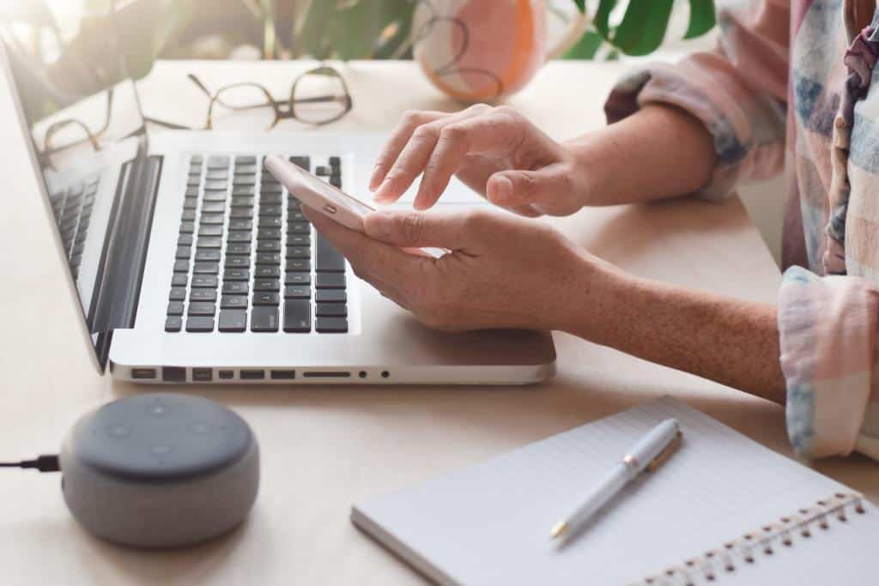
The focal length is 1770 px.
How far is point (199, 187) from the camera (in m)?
1.413
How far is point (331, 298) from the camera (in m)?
1.249
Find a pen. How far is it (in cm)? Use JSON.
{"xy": [625, 473], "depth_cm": 107.6}
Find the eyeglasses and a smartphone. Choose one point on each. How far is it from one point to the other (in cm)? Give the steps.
Eyeglasses: pixel (268, 111), depth ≈ 163.9 cm
Smartphone: pixel (327, 198), depth ≈ 119.3 cm
Offset in the image plane ≈ 13.3 cm
Depth offset = 163.9 - 119.3 = 44.6 cm
Distance = √(offset in the image plane² + depth offset²) = √(13.3² + 44.6²) = 46.5 cm
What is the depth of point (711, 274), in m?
1.370
